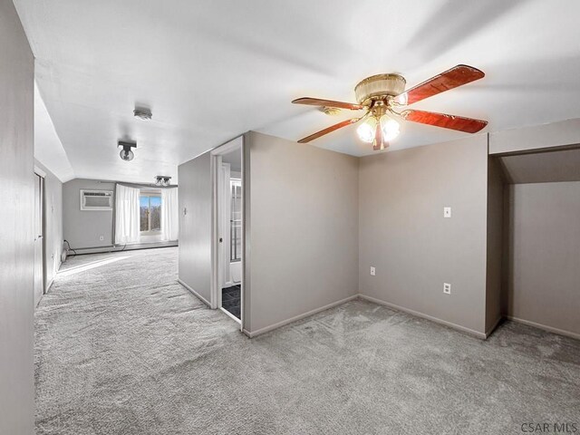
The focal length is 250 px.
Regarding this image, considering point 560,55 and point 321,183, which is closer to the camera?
point 560,55

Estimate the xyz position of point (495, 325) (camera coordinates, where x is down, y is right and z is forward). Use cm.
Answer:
(121, 230, 281)

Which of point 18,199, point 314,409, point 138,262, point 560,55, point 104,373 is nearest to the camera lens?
point 18,199

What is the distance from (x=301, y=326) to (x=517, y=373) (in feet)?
6.20

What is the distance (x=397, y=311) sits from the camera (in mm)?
3260

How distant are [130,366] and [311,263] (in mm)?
2014

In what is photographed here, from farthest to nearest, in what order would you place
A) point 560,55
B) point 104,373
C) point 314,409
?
point 104,373
point 314,409
point 560,55

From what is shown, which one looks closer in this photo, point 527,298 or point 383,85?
point 383,85

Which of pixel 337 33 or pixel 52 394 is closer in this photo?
pixel 337 33

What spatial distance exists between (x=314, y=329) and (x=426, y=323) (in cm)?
132

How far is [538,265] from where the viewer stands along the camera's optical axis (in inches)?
112

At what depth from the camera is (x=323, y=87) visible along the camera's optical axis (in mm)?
1624

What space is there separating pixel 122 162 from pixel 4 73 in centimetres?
398

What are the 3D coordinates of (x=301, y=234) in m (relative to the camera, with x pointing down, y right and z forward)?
(0.20, 0.14, 3.01)

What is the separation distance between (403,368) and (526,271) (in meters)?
2.07

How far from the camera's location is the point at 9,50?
36.7 inches

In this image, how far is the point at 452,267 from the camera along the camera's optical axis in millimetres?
2812

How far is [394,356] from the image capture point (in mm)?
2275

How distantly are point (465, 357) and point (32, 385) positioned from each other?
9.96ft

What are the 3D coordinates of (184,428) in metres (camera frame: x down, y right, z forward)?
(1.28, -0.64, 1.53)

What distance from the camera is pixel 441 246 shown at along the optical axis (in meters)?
2.89

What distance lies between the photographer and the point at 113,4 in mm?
981

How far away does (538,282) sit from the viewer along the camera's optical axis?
9.31 ft
